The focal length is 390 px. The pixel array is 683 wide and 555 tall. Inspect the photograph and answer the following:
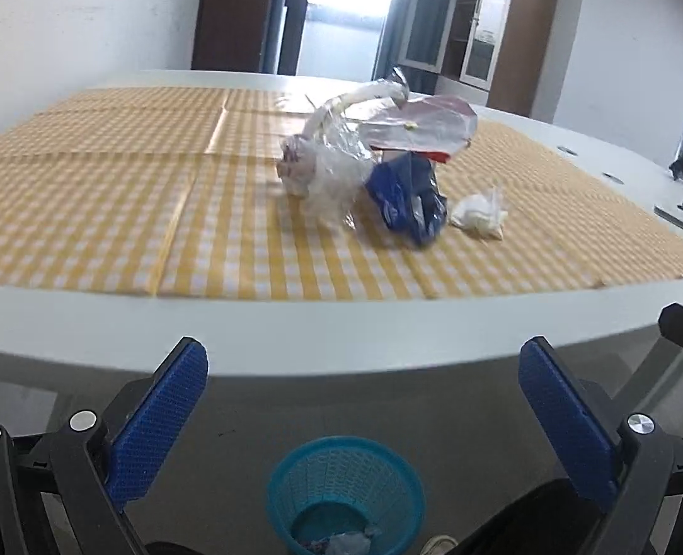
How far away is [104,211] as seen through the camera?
0.294 m

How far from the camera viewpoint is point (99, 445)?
6.8cm

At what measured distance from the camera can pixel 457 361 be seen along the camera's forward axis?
0.220 meters

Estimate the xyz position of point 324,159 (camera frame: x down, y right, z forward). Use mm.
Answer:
(-98, -15, 313)

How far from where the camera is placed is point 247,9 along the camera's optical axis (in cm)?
198.6

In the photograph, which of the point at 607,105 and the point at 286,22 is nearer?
the point at 607,105

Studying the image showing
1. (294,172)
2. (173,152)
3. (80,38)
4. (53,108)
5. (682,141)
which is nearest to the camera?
(294,172)

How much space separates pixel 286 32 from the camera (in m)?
3.012

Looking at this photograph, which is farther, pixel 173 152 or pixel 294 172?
pixel 173 152

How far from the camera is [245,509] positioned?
72.3cm

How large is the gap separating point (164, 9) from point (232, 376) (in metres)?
1.821

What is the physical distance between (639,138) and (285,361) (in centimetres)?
342.4

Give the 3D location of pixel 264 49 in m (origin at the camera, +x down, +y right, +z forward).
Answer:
(-1.605, -0.574, 2.384)

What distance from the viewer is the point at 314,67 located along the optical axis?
3.379 meters

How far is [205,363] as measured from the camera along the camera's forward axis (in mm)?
113

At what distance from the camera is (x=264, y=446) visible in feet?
2.848

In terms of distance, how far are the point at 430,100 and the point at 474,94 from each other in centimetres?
257.3

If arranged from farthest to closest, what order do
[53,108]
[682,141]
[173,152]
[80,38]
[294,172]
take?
[682,141]
[80,38]
[53,108]
[173,152]
[294,172]

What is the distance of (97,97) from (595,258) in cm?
93.2

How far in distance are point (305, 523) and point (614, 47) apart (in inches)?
124.65

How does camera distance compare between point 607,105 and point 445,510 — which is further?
point 607,105

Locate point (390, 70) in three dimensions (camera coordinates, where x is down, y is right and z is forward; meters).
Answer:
(-1.923, 0.445, 3.242)

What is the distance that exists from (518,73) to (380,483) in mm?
2676
